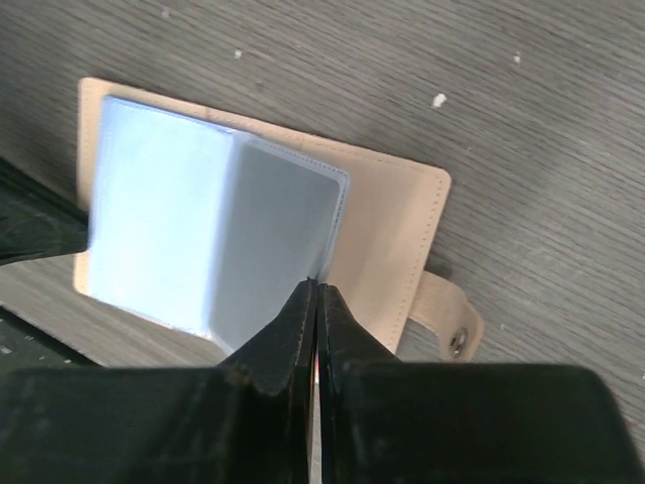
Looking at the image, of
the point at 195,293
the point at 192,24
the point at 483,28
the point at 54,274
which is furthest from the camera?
the point at 54,274

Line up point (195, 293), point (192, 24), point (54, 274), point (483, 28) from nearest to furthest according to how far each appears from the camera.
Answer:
point (483, 28) → point (192, 24) → point (195, 293) → point (54, 274)

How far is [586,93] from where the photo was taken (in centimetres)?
14.9

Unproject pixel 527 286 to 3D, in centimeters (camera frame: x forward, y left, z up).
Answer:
(17.0, -8.0, -1.8)

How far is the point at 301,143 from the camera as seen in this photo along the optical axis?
0.567 feet

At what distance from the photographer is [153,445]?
0.101 feet

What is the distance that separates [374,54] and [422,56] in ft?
0.058

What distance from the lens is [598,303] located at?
165 millimetres

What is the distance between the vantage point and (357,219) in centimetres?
17.4

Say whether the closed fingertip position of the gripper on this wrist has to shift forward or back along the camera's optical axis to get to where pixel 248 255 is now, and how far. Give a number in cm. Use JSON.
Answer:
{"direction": "forward", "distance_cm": 3.9}

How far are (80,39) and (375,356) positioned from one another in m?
0.187

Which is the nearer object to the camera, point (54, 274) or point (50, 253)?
point (50, 253)

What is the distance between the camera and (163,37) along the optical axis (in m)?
0.177

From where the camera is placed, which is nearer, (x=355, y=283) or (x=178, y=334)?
(x=355, y=283)

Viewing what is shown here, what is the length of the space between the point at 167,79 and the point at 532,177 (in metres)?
0.150

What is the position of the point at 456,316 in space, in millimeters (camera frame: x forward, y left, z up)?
(176, -54, -30)

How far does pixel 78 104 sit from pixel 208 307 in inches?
4.23

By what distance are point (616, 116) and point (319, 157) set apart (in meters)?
0.106

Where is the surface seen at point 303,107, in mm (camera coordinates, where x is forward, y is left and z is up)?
(172, 7, 53)

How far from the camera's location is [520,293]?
171 mm

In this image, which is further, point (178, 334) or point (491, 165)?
point (178, 334)

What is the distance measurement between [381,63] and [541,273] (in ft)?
0.331

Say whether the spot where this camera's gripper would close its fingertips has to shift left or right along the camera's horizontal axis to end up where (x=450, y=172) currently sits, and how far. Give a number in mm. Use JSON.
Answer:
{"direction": "right", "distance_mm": 51}

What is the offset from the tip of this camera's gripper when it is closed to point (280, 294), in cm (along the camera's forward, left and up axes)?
(3.8, 1.5, -0.5)

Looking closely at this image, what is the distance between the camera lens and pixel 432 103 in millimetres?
161

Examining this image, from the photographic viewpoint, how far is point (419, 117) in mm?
163

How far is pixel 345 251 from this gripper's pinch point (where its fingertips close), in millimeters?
35
